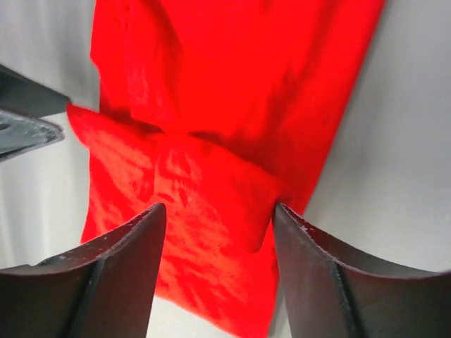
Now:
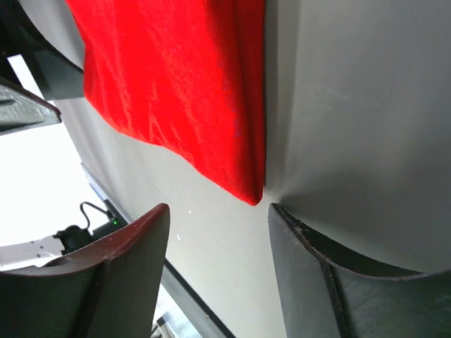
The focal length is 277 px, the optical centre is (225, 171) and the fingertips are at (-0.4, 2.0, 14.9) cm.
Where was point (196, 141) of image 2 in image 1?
[217, 303]
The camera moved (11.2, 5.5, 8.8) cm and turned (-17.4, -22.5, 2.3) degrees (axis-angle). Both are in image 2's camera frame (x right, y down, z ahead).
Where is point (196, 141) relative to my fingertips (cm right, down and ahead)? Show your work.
Same point in image 1: (217, 303)
Lens distortion: small
Without the rotation = (217, 303) rotated by (17.4, 22.5, -2.3) degrees = (330, 213)
Shift in x = 330 − 196 = 134 px
Pixels from centre = 330 − 225 = 105 px
Depth = (focal length × move right − pixels from centre × move ahead) / shift = (277 × 11.2 − 105 × 8.8) / 134 = (3102.4 − 924) / 134 = 2178.4 / 134 = 16.3 cm
Right of the camera = (x − centre x) × depth / focal length = (196 − 225) × 16.3 / 277 = -1.7 cm
Down from the camera = (y − centre y) × depth / focal length = (141 − 171) × 16.3 / 277 = -1.8 cm
From the fingertips = (right, down, depth) − fingertips = (-1.7, -1.8, 16.3) − (-0.4, 2.0, 14.9) = (-1.3, -3.8, 1.4) cm
Would the fingertips close on that exact spot? no
